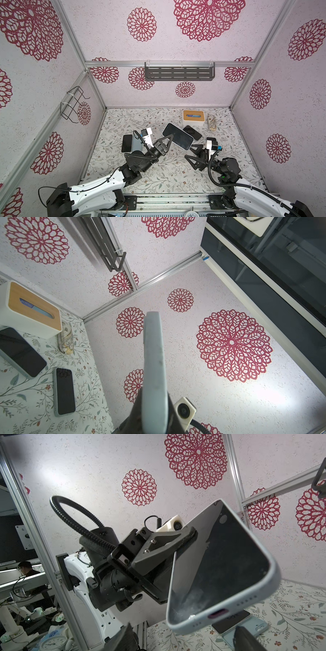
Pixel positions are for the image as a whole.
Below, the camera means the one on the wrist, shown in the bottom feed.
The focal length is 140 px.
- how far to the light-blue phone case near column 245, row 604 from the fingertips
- 0.049 m
